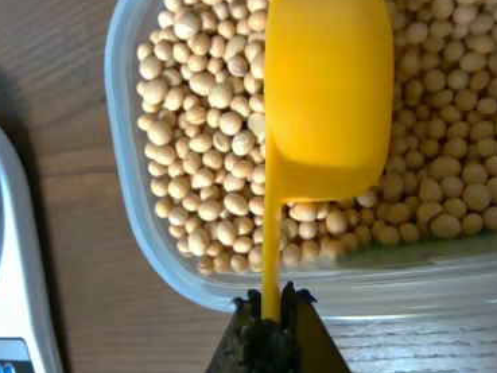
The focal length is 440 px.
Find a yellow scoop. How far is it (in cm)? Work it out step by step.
Location: (329, 46)
Opposite edges: (267, 147), (387, 149)
Span in pixels = √((387 - 267)² + (149 - 147)²) = 120 px
True span ≈ 3.0 cm
Distance = focal length × true span / span in pixels = 440 × 3.0 / 120 = 11.0 cm
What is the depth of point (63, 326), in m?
0.279
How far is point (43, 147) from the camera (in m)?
0.281
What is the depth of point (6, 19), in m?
0.295
